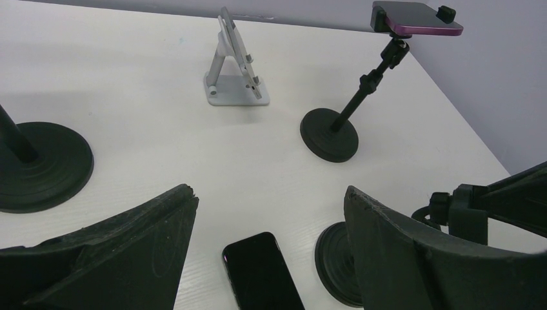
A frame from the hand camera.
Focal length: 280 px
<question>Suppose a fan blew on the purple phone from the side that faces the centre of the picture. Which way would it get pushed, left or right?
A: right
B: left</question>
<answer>A</answer>
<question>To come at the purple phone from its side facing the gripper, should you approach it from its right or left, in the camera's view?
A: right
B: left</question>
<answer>B</answer>
